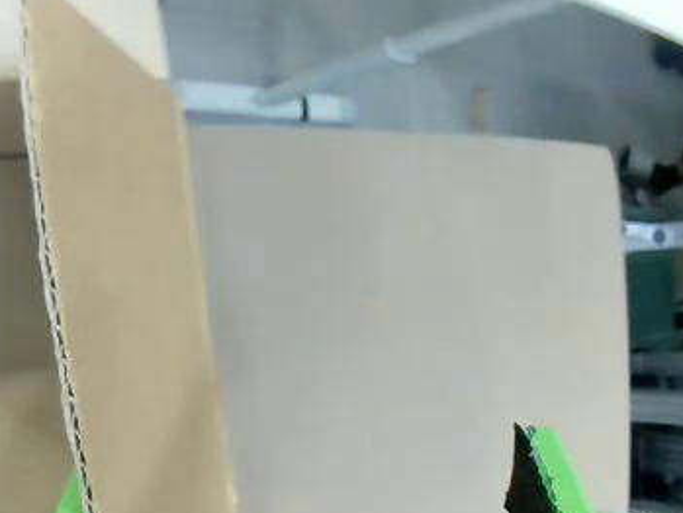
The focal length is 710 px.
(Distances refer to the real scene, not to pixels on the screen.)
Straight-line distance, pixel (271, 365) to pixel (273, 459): 0.051 metres.
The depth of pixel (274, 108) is 1.429 metres.
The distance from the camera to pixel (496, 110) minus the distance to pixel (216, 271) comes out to 1.511 metres.
